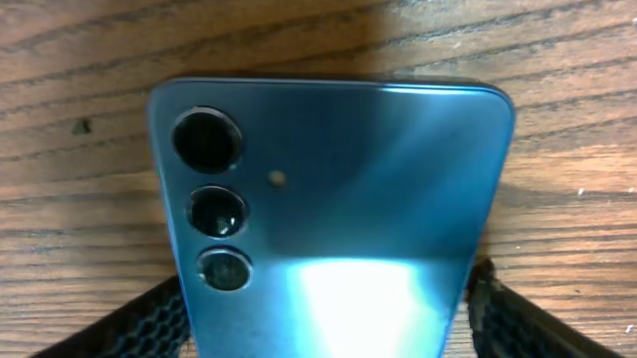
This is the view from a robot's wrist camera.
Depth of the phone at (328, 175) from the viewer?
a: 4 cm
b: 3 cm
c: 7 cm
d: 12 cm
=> c: 7 cm
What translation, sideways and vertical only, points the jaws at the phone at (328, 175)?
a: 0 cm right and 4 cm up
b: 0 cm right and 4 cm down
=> a: 0 cm right and 4 cm up
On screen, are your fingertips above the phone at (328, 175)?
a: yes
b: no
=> b: no
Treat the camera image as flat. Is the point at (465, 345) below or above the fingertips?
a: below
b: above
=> a: below
